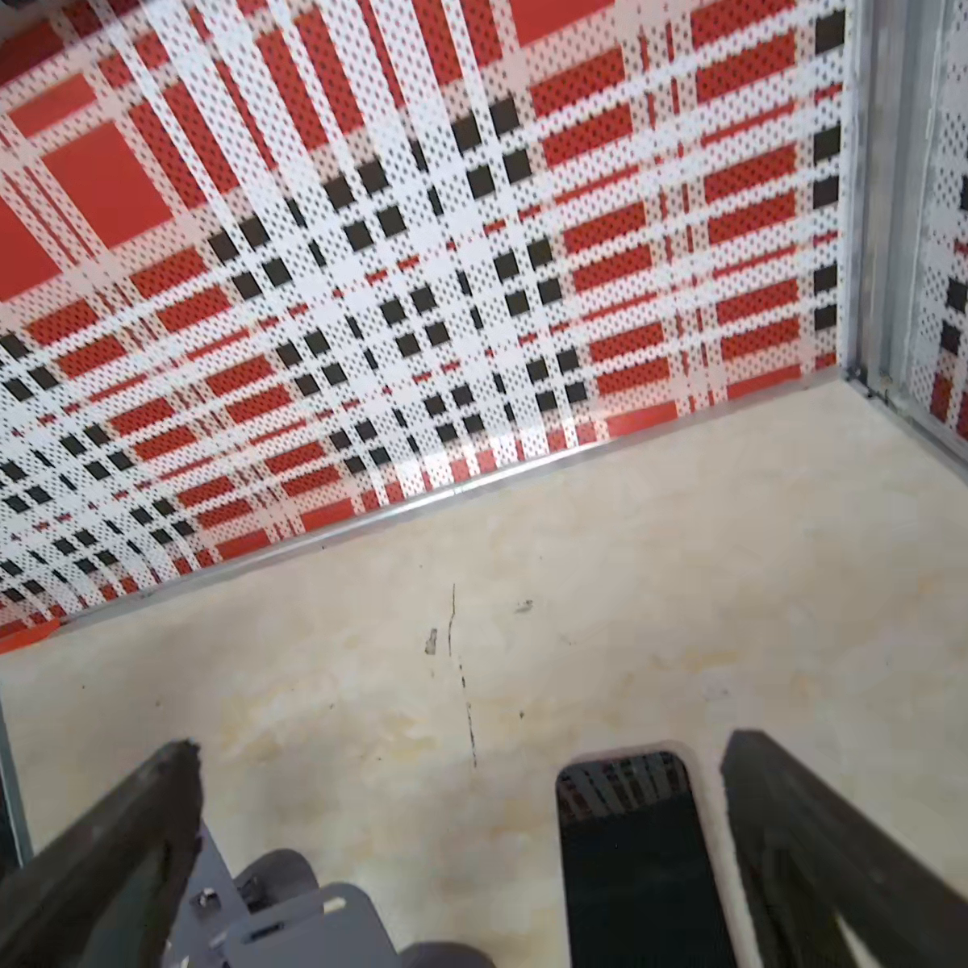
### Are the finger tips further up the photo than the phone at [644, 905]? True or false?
true

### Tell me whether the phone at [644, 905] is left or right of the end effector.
right

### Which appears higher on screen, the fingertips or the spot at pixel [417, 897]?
the fingertips

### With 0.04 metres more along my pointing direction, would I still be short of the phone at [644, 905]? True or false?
true

